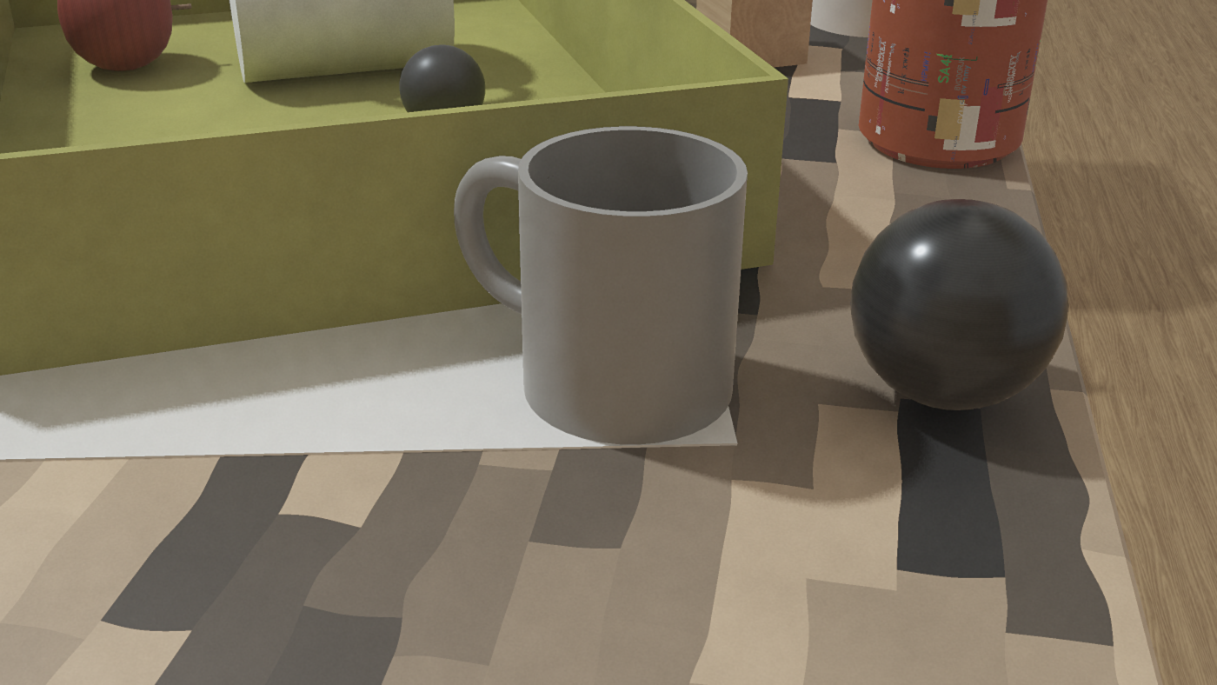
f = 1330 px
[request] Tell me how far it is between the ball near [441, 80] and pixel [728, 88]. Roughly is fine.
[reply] 0.18m
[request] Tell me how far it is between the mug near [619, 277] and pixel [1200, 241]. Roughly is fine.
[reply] 2.15m
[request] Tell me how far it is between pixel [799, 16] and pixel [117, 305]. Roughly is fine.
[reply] 0.41m
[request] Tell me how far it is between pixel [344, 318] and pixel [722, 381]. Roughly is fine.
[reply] 0.14m
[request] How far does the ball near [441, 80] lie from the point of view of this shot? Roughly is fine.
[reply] 0.60m
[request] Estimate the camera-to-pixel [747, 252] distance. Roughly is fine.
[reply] 0.51m
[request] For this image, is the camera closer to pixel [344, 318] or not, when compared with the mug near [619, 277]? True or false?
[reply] false
